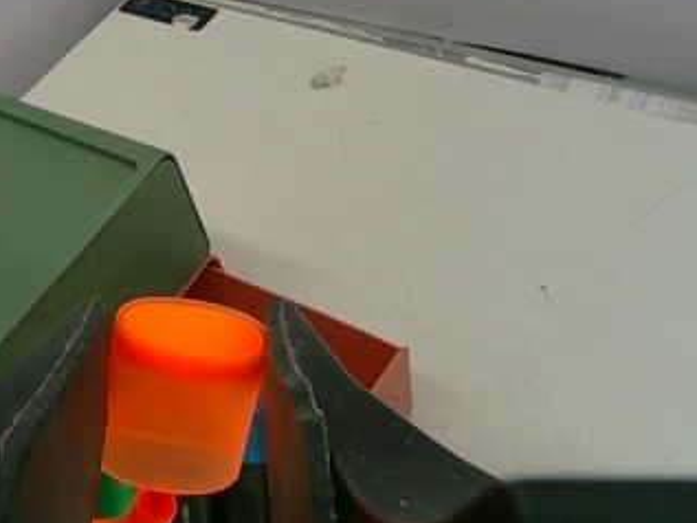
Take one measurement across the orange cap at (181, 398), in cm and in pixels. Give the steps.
Real span: about 3.2 cm
Edge pixels: (167, 489), (196, 302)
Span in pixels = sqrt((196 - 167)^2 + (489 - 302)^2) = 189 px
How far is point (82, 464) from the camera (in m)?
0.101
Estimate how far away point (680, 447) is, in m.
0.451
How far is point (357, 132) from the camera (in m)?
0.664
